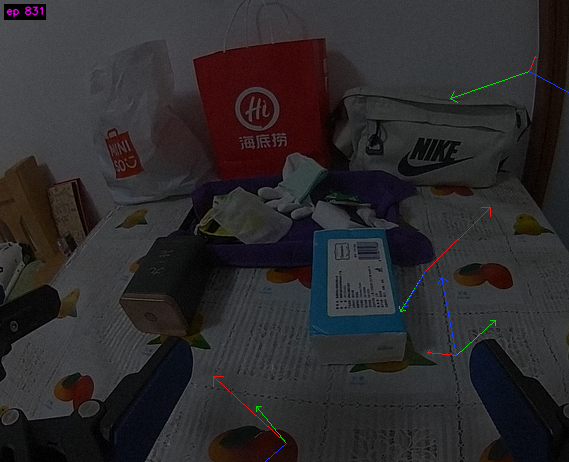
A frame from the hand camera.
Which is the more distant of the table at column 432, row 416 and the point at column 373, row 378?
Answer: The point at column 373, row 378
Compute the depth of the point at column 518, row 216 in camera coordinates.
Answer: 45.5 cm
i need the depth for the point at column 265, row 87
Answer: 54.8 cm
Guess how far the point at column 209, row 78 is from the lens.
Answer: 56.0 cm
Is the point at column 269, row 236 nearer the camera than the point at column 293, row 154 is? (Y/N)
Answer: Y
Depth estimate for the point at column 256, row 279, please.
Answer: 43.3 cm
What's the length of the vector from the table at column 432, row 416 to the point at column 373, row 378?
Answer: 7.0 cm
